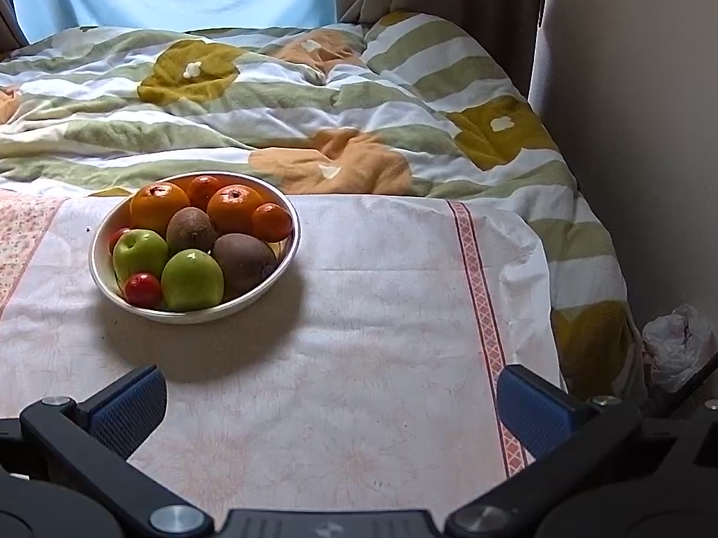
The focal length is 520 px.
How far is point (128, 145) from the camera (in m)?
0.99
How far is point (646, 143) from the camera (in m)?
0.92
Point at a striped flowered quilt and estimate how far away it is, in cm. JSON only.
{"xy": [398, 106], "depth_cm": 101.3}
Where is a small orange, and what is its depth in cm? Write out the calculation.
Pixel: (232, 206)
Edge pixels: (209, 199), (251, 218)
Size in the image = sqrt((251 - 209)**2 + (218 - 199)**2) = 46 px
Real size ~ 4.5 cm
Depth = focal length * real size / size in the image = 520 * 4.5 / 46 = 50.9 cm
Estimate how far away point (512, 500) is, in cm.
6.1
